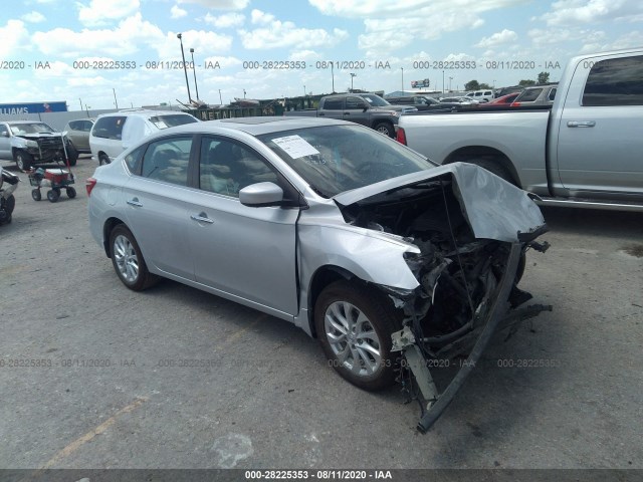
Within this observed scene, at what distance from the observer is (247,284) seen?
393cm

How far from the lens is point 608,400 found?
3.07 metres

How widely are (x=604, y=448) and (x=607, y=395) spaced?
1.73ft

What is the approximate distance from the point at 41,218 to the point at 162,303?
6.03 m

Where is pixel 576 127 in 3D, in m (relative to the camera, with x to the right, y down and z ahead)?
(2.94, -1.32, 5.88)

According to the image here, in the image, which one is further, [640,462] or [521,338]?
[521,338]

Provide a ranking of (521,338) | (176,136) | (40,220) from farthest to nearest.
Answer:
1. (40,220)
2. (176,136)
3. (521,338)

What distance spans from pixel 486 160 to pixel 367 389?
4478 millimetres

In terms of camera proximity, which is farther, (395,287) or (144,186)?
(144,186)

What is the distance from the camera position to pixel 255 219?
375 centimetres

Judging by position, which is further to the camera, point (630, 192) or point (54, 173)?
point (54, 173)

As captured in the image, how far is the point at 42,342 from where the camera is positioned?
14.4 ft

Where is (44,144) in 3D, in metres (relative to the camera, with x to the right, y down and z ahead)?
(-9.06, -3.17, 16.69)

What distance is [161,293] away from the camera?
5.30 m

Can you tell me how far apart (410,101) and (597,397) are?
26817 millimetres

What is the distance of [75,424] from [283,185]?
2.06 metres

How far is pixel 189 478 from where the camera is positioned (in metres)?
2.70

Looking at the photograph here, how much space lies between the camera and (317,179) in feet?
12.0

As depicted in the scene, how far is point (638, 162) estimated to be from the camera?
18.2ft

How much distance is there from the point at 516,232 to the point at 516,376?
955 millimetres

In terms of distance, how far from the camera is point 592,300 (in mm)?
4398

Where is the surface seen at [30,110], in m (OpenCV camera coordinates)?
(-21.10, -9.44, 37.00)

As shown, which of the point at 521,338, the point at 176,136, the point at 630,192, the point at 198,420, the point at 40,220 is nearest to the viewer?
the point at 198,420
